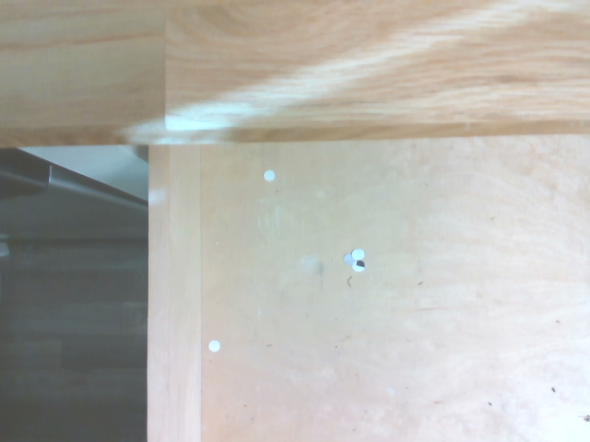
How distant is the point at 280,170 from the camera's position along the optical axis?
401 mm

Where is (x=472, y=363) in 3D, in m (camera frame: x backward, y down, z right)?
(-0.392, 0.098, 0.124)

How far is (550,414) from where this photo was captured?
1.282ft

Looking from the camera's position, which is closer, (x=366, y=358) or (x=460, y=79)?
(x=460, y=79)

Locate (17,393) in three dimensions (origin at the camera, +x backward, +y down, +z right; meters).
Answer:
(-1.374, 0.418, -0.676)

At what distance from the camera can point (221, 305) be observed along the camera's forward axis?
0.40 metres

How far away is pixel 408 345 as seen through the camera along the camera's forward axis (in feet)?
1.29

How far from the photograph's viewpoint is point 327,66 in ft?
0.71

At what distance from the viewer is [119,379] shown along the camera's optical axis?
53.75 inches

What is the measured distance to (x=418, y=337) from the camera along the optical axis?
394 millimetres

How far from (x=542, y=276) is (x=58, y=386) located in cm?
128.2

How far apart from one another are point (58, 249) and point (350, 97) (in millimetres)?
1321

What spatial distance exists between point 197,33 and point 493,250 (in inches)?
10.52

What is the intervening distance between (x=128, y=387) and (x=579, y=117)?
1.33 m

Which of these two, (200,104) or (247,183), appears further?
(247,183)

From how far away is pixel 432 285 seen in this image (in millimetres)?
395

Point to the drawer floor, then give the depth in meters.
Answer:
[387, 295], 0.395 meters
